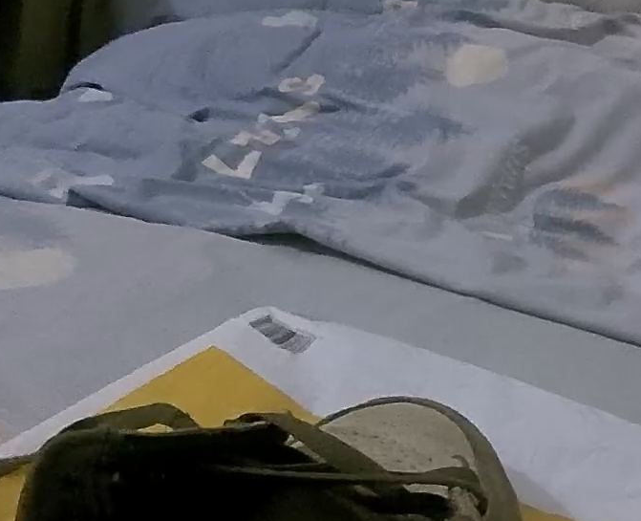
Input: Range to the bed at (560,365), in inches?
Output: 16.9 in
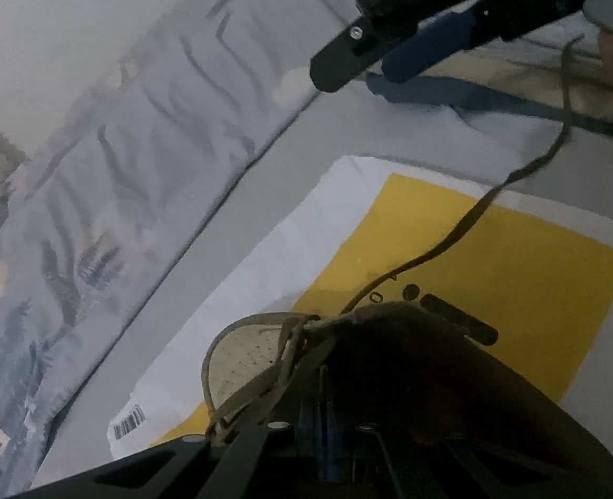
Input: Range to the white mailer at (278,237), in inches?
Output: 13.6 in
